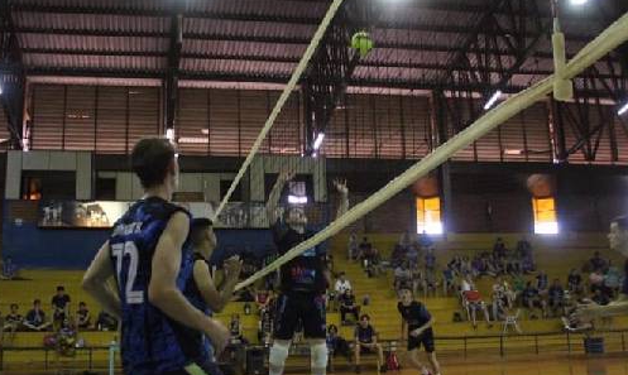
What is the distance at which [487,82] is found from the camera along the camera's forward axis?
28.6m

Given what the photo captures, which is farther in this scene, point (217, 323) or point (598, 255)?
point (598, 255)

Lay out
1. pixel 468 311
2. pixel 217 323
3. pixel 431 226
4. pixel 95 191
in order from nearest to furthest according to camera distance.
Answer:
pixel 217 323 → pixel 468 311 → pixel 95 191 → pixel 431 226

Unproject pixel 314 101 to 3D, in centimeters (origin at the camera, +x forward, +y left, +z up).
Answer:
(2962, 1, 371)

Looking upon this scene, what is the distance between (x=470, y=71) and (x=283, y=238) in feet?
76.9

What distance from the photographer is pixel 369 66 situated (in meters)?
30.4

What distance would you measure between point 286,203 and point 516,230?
563 inches

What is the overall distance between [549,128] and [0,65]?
86.5 feet

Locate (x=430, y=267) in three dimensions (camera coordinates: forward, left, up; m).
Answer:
(27.96, -4.73, -3.24)

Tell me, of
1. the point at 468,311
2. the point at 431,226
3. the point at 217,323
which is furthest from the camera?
the point at 431,226

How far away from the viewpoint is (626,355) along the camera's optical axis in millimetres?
20982

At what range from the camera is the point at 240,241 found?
2846cm

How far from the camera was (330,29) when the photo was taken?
26.0m

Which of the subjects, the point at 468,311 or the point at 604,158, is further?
the point at 604,158

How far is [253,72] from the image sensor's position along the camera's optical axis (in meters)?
30.8

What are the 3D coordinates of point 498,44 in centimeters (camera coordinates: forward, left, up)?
(2911, -775, 600)

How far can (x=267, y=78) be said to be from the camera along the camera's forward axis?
3053 cm

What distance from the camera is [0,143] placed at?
3083cm

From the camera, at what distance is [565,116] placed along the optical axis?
34440mm

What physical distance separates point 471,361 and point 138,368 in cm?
1870

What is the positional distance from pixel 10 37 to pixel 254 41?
958cm

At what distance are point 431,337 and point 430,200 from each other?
22789mm

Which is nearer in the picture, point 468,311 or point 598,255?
point 468,311
